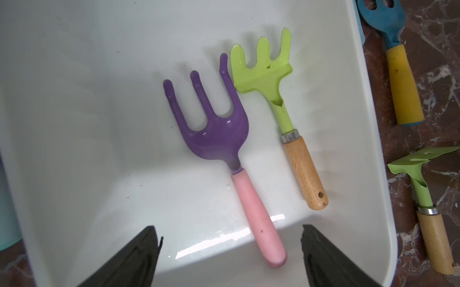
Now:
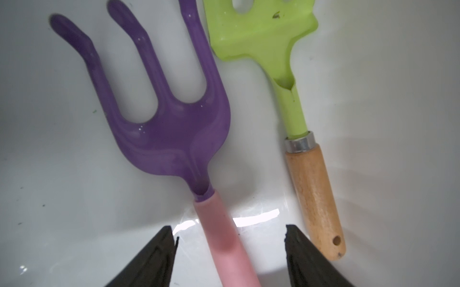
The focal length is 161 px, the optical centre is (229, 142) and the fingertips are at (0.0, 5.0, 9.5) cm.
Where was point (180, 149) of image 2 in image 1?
[221, 144]
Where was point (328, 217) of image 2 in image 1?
[313, 180]
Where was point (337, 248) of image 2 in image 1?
[322, 199]
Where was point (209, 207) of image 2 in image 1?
[240, 177]
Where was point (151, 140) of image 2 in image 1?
[204, 140]
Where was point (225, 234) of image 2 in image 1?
[251, 193]
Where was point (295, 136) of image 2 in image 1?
[287, 132]
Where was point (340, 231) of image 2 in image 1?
[322, 189]
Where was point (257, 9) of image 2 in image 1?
[258, 65]
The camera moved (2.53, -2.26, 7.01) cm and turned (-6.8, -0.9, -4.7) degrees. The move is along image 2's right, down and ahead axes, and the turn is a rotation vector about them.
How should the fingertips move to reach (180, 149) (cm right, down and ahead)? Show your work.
In image 1: (221, 144)
Lens distortion: small
Corrected for the turn = (221, 144) rotated by (6.8, 0.9, 4.7) degrees = (224, 124)
Disparity in x = 224 − 180 = 44 px
Pixels from centre = 224 − 229 = -5 px
Depth = (focal length × move right − pixels from centre × move ahead) / disparity = (161 × 2.53 − (-5) × 7.01) / 44 = (407.33 − (-35.05)) / 44 = 442.38 / 44 = 10.1 cm
Right of the camera = (x − centre x) × depth / focal length = (180 − 229) × 10.1 / 161 = -3.1 cm
Down from the camera = (y − centre y) × depth / focal length = (149 − 142) × 10.1 / 161 = 0.4 cm
Offset = (right, down, depth) − fingertips = (-3.1, 0.4, 10.1) − (0.0, 5.0, 9.5) = (-3.1, -4.6, 0.6) cm
Between the fingers? no
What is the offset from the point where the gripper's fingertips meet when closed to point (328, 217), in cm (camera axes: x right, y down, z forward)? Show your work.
In image 1: (313, 180)
Lens distortion: small
Corrected for the turn = (313, 180) rotated by (6.8, 0.9, 4.7) degrees = (312, 167)
Disparity in y = 167 − 217 = -50 px
Pixels from centre = 167 − 142 = 25 px
Depth = (focal length × move down − pixels from centre × move ahead) / disparity = (161 × (-2.26) − 25 × 7.01) / (-50) = (-363.86 − 175.25) / (-50) = -539.11 / (-50) = 10.8 cm
Right of the camera ≈ 6.7 cm
Down from the camera ≈ 4.7 cm
Offset = (right, down, depth) − fingertips = (6.7, 4.7, 10.8) − (0.0, 5.0, 9.5) = (6.7, -0.3, 1.3) cm
Between the fingers? no
